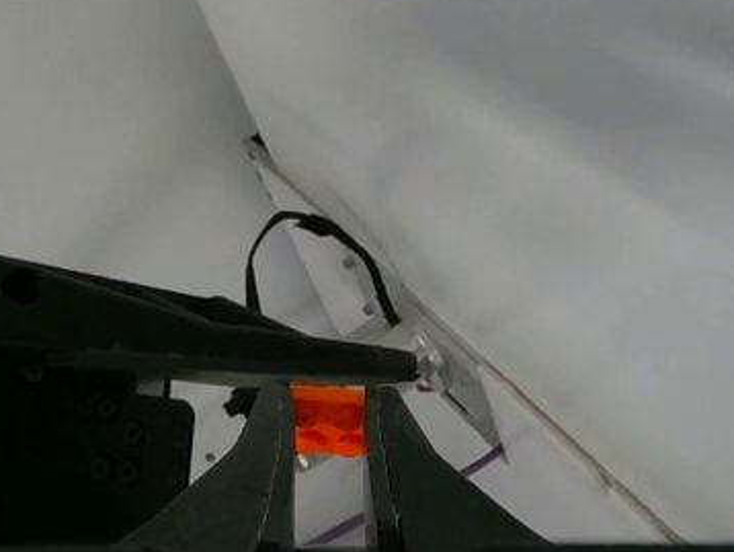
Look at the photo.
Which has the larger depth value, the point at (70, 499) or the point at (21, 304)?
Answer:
the point at (70, 499)
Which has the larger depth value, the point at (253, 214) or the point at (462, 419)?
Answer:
the point at (253, 214)
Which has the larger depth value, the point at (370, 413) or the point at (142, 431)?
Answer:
the point at (142, 431)
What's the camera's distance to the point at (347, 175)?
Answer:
0.597 metres
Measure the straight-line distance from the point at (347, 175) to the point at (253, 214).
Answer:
0.363 metres
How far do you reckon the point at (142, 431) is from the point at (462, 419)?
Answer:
0.487 metres
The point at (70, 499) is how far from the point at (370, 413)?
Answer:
0.099 metres
